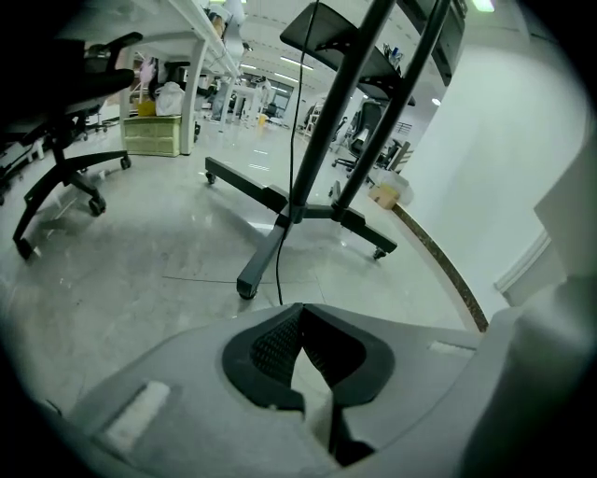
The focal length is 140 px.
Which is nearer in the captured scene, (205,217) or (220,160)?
(205,217)

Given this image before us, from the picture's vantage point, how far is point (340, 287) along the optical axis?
39.4 centimetres

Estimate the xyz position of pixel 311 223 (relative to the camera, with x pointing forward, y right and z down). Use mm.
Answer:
(582, 46, -50)

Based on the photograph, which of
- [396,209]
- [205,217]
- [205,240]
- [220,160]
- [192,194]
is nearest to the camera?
[205,240]

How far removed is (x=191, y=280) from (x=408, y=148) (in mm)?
5710

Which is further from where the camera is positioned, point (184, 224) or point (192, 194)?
point (192, 194)

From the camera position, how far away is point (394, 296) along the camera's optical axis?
1.447 ft

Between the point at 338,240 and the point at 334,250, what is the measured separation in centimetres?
7.2

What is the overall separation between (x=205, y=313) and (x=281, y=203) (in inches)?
13.01

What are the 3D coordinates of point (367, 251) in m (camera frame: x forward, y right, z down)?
(0.589, 0.302, 0.072)

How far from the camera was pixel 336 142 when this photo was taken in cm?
381.2

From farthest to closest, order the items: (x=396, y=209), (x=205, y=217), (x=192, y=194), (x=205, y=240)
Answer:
(x=396, y=209)
(x=192, y=194)
(x=205, y=217)
(x=205, y=240)

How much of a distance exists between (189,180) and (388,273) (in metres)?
0.945

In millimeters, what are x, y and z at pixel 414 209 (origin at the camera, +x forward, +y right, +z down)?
(1140, 1116, -252)

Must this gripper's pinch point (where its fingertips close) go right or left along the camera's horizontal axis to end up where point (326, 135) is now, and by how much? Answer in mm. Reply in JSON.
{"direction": "right", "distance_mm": 50}

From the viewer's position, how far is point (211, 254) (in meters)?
0.319

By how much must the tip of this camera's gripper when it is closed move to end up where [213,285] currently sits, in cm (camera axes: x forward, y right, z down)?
(15.9, -19.7, 5.5)

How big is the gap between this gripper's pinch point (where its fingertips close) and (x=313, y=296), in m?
0.257

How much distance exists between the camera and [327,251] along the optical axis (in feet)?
1.611

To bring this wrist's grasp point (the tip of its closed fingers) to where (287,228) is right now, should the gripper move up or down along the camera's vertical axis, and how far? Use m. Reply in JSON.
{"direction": "up", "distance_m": 0.070}

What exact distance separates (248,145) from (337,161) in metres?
1.240

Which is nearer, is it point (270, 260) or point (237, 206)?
point (270, 260)

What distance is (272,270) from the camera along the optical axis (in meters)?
0.358

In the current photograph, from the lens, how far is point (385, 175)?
1330 millimetres

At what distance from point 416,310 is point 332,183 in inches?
43.61

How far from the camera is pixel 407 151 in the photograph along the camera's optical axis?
3.509 m

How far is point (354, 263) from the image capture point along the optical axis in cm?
49.4
